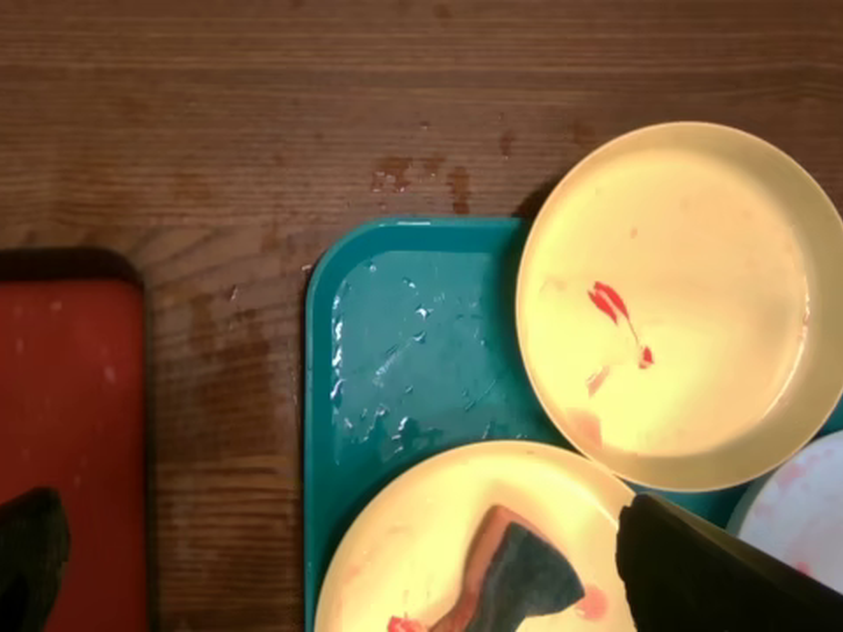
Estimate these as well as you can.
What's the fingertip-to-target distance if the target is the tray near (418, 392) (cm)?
20.7
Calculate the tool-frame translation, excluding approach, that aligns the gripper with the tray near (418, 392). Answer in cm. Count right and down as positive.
[3.9, 9.4]
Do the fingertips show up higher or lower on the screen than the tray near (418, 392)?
lower
